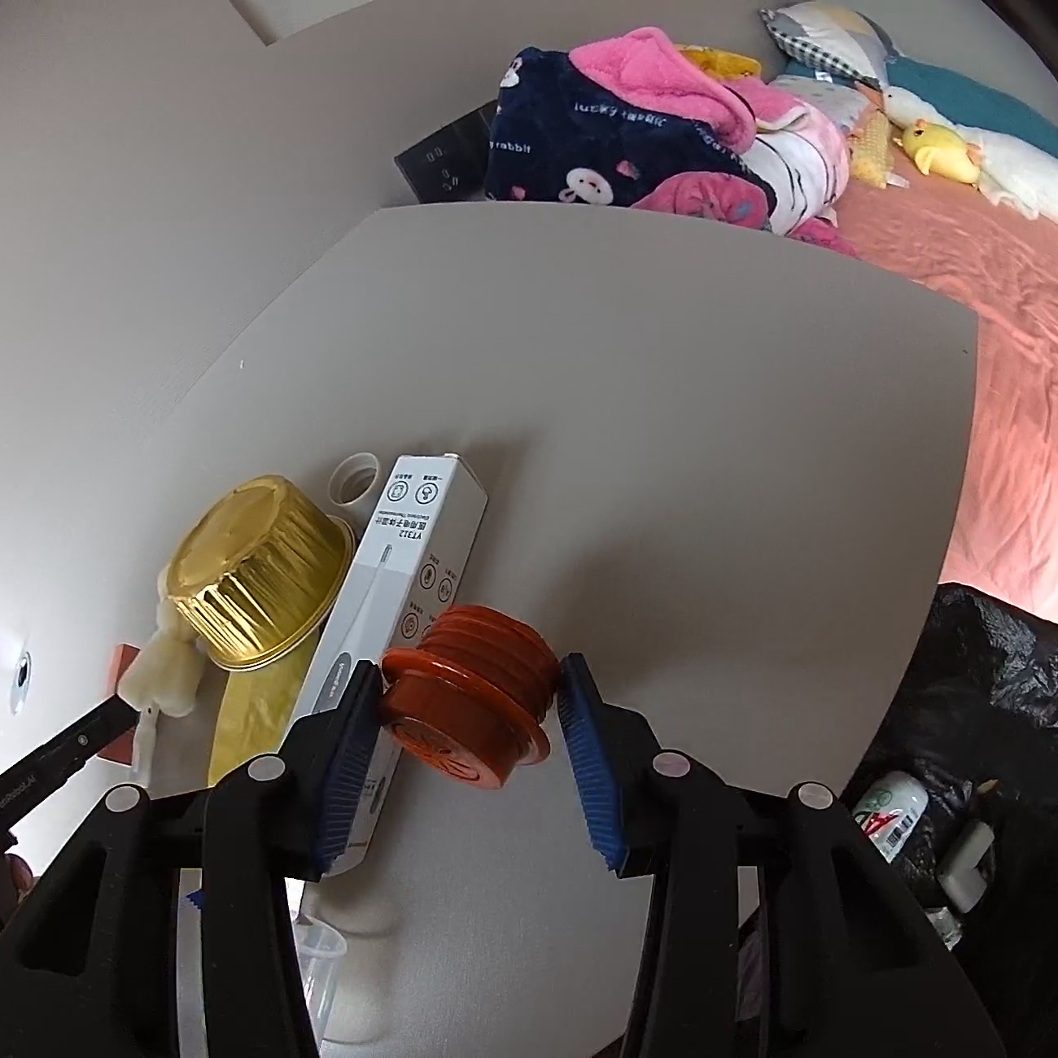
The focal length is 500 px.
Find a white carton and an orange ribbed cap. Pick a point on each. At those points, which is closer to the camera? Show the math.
White carton: at (401, 603), depth ≈ 14.8 cm
Orange ribbed cap: at (470, 697), depth ≈ 9.8 cm
Compare the depths: 9.8 < 14.8
Closer to the camera: orange ribbed cap
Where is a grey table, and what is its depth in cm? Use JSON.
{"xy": [674, 424], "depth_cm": 16.7}
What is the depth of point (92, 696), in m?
0.247
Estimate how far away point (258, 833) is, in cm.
6.0
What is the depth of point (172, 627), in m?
0.189
